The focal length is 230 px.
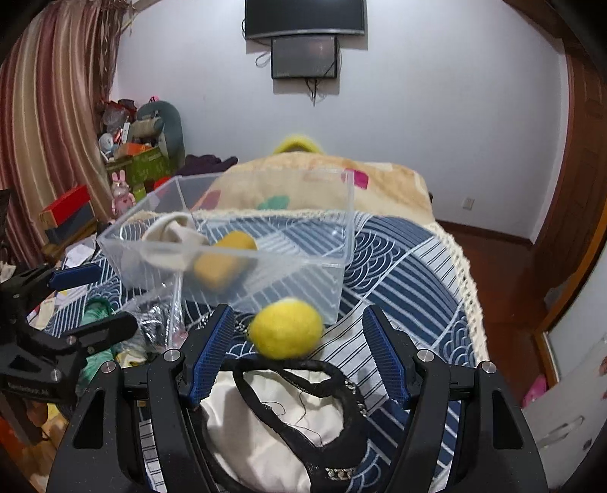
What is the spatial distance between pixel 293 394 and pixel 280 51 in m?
1.552

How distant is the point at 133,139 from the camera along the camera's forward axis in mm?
1341

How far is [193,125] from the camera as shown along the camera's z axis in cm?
145.2

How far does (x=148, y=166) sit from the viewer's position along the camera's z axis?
4.272ft

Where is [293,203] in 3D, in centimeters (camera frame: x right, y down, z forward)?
(-0.6, -6.3, 30.7)

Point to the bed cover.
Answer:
(410,273)

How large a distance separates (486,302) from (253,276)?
143.7 centimetres

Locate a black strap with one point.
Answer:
(266,417)

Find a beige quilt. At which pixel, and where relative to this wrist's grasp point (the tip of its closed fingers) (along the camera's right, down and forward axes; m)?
(379, 190), offset (0.251, -0.224, 0.543)

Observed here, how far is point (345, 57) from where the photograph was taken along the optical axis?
102.4 cm

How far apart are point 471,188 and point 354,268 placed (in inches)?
66.30

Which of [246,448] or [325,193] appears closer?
[246,448]

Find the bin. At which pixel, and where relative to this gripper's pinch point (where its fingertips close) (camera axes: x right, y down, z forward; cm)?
[288, 281], offset (-0.7, -1.7, 2.7)

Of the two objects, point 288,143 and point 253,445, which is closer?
point 253,445

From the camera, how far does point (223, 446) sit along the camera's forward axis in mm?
95

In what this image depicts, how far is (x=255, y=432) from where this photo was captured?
10.7 centimetres

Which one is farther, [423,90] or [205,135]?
[205,135]

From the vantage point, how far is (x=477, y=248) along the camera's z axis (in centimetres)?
138.4

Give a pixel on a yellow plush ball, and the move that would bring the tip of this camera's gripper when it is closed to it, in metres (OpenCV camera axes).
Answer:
(286,328), offset (-0.008, 0.010, 0.008)

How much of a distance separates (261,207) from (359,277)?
0.173m

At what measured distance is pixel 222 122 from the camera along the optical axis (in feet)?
4.664

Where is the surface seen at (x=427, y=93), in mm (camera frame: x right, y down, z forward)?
(797, -969, 1034)
